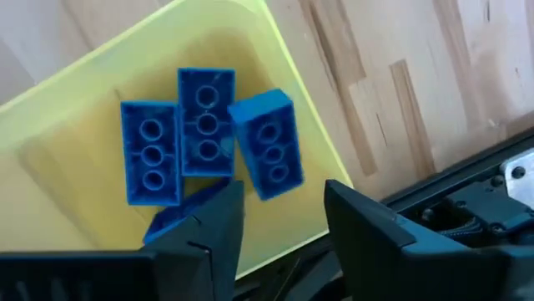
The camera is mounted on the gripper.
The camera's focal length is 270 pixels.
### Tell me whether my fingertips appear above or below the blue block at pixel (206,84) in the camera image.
The fingertips appear below the blue block at pixel (206,84) in the camera image.

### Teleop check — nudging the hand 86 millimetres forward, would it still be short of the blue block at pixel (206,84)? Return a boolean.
false

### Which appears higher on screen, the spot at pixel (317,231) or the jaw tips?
In the camera image, the jaw tips appear higher than the spot at pixel (317,231).

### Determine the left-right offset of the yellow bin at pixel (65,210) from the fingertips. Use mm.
Something like 157 millimetres left.

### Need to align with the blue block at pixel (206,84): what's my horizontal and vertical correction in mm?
Move 39 millimetres left and 38 millimetres up.

